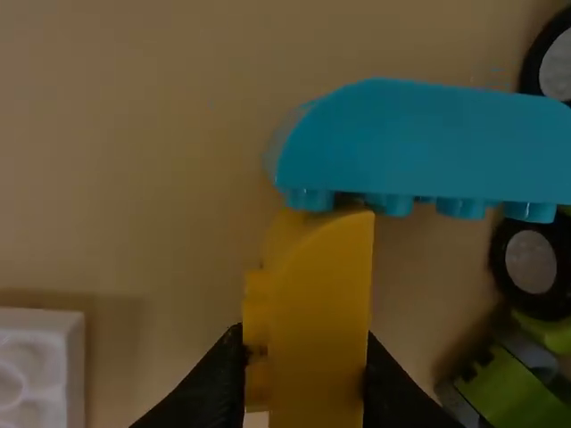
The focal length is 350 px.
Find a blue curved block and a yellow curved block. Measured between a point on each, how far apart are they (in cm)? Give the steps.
Blue curved block: pixel (476, 149), depth ≈ 6.6 cm
Yellow curved block: pixel (306, 302), depth ≈ 7.0 cm
Offset across the image ≈ 4.4 cm
Depth offset = 7.0 - 6.6 = 0.4 cm
Total distance = √(offset across the image² + depth offset²) = √(4.4² + 0.4²) = 4.4 cm
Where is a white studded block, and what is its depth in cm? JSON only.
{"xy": [42, 349], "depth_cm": 8.7}
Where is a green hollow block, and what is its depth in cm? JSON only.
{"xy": [554, 334], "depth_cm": 8.8}
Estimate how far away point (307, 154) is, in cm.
6.3
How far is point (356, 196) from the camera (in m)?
0.071
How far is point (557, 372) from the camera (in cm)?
9.8
